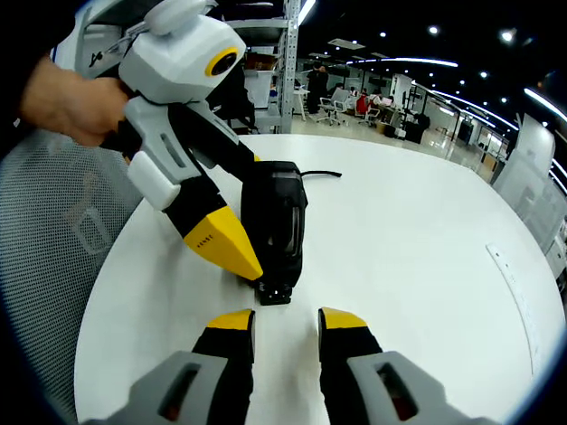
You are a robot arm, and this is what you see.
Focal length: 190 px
Question: 9.1 cm — is the spot at x=192, y=277 closer than that to the camera? Answer yes or no.
Answer: no

Question: Can you tell how far the spot at x=366, y=71 is from the camera? [cm]
Answer: 438.4 cm

Question: Between the spot at x=437, y=250 and the spot at x=201, y=238, how far is it? [cm]
Answer: 26.4 cm

